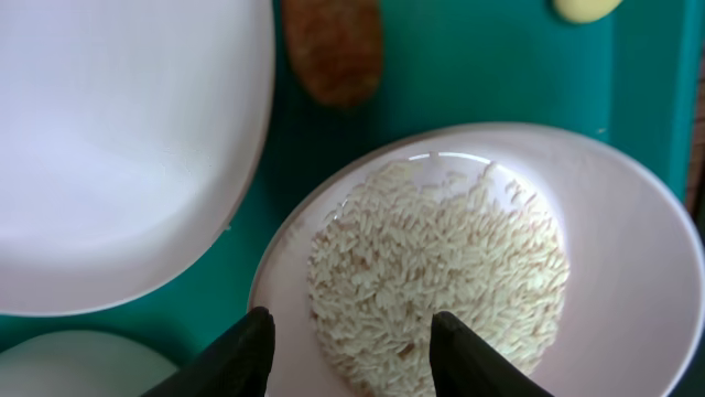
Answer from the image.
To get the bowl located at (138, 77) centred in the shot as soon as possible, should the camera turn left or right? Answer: left
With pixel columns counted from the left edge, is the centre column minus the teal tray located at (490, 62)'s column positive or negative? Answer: negative
